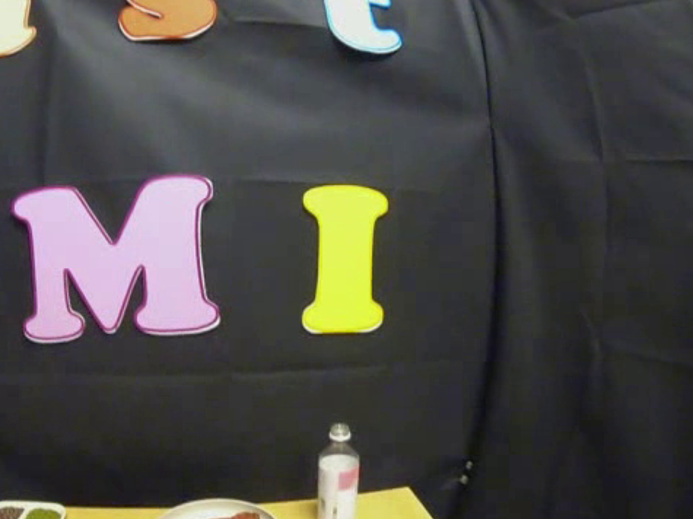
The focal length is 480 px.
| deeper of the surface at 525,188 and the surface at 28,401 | surface at 525,188 |
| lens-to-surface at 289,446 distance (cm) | 85.4 |
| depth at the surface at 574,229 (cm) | 89.5 |
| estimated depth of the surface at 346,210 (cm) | 91.6 |
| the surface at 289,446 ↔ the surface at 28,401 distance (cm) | 52.6 |
